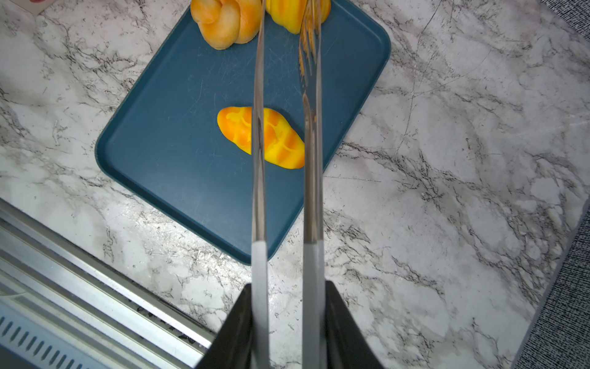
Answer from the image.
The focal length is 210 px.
* **estimated depth of the blue tray at pixel x=178, y=159:** 28.3 centimeters
* **estimated depth of the knot roll at pixel x=225, y=21:** 26.4 centimeters
* **estimated depth of the spot at pixel x=496, y=82:** 34.4 centimeters
* **estimated depth of the spot at pixel x=381, y=257:** 31.4 centimeters
* **estimated depth of the spot at pixel x=418, y=267:** 32.0 centimeters
* **estimated depth of the spot at pixel x=113, y=252:** 27.5 centimeters
* **nearest pick (the spot at pixel x=94, y=87, the spot at pixel x=527, y=259):** the spot at pixel x=94, y=87
